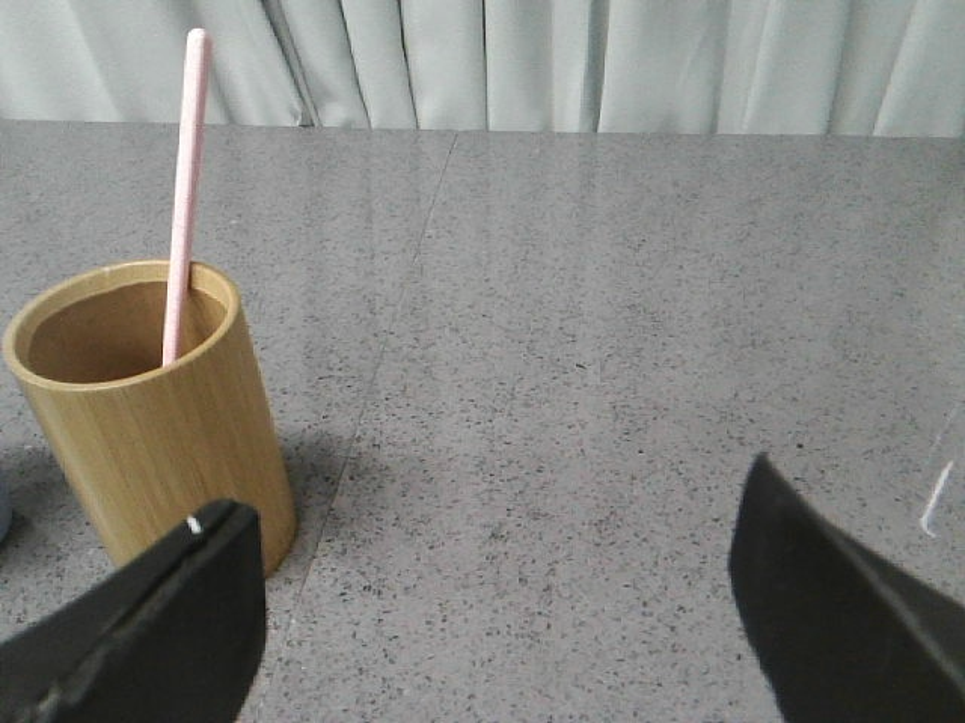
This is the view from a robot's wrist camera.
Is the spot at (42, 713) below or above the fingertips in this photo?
below
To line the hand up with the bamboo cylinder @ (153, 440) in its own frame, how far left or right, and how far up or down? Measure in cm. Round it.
left by 12 cm, down by 5 cm
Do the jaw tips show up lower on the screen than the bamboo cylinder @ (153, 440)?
yes
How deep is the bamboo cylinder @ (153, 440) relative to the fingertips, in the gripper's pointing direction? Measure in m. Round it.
0.14 m
